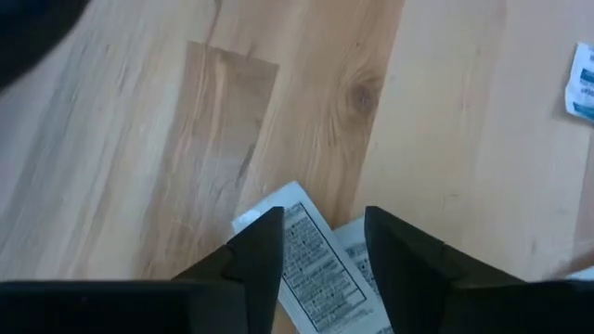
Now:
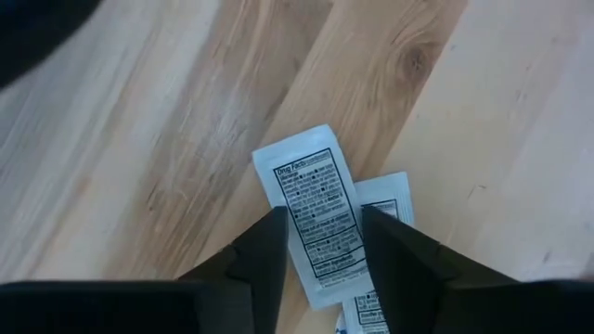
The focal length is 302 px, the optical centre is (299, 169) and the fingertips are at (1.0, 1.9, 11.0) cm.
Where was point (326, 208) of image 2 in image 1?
[311, 259]
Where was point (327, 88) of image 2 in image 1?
[288, 138]
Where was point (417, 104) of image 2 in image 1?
[372, 134]
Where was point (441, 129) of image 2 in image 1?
[400, 151]
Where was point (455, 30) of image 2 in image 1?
[389, 62]
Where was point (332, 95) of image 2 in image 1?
[294, 144]
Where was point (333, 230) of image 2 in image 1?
[323, 279]
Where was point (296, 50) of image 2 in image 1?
[255, 111]
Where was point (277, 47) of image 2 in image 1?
[237, 112]
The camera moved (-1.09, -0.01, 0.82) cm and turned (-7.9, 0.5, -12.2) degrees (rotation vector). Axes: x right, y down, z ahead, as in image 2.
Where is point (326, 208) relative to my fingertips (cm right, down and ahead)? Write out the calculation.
Same point in image 1: (311, 259)
Lens distortion: small
Without the rotation = (311, 259) rotated by (7.9, -0.5, 12.2) degrees = (294, 216)
Parallax in x = 294 - 326 = -32 px
Pixels from centre = 294 - 299 = -5 px
Depth = (focal length * move right - pixels from centre * move ahead) / parallax = (302 * (-1.09) - (-5) * 0.82) / (-32) = (-329.18 - (-4.1)) / (-32) = -325.08 / (-32) = 10.2 cm
Right of the camera = (x - centre x) * depth / focal length = (326 - 299) * 10.2 / 302 = 0.9 cm
Down from the camera = (y - centre y) * depth / focal length = (208 - 169) * 10.2 / 302 = 1.3 cm
From the fingertips = (right, down, depth) - fingertips = (0.9, 1.3, 10.2) - (1.0, 1.9, 11.0) = (-0.1, -0.6, -0.8) cm
Between the fingers? yes
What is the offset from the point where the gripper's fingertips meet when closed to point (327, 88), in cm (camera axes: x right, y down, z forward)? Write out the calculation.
Same point in image 1: (288, 138)
Lens distortion: small
Without the rotation = (288, 138) rotated by (7.9, -0.5, 12.2) degrees = (297, 93)
Parallax in x = 297 - 327 = -30 px
Pixels from centre = 297 - 299 = -2 px
Depth = (focal length * move right - pixels from centre * move ahead) / parallax = (302 * (-1.09) - (-2) * 0.82) / (-30) = (-329.18 - (-1.64)) / (-30) = -327.54 / (-30) = 10.9 cm
Right of the camera = (x - centre x) * depth / focal length = (327 - 299) * 10.9 / 302 = 1.0 cm
Down from the camera = (y - centre y) * depth / focal length = (88 - 169) * 10.9 / 302 = -2.9 cm
From the fingertips = (right, down, depth) - fingertips = (1.0, -2.9, 10.9) - (1.0, 1.9, 11.0) = (0.0, -4.8, -0.1) cm
Between the fingers? no
